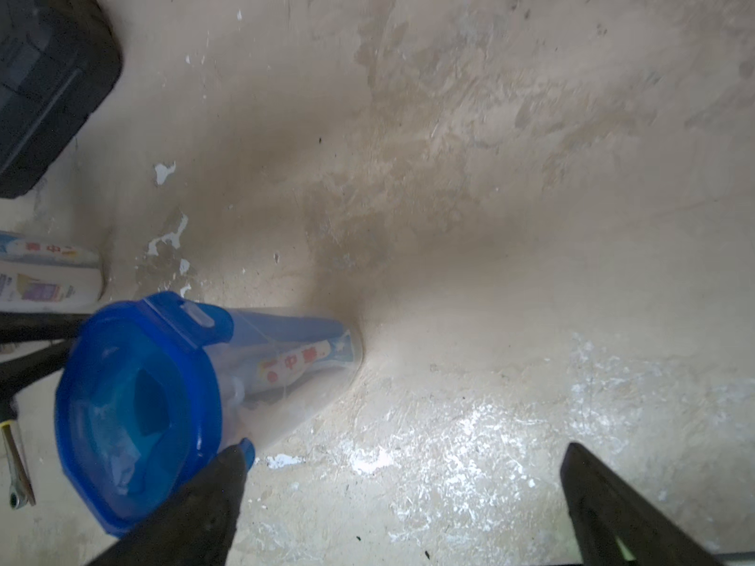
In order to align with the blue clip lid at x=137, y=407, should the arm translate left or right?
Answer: The side of the gripper that the blue clip lid at x=137, y=407 is on is the left.
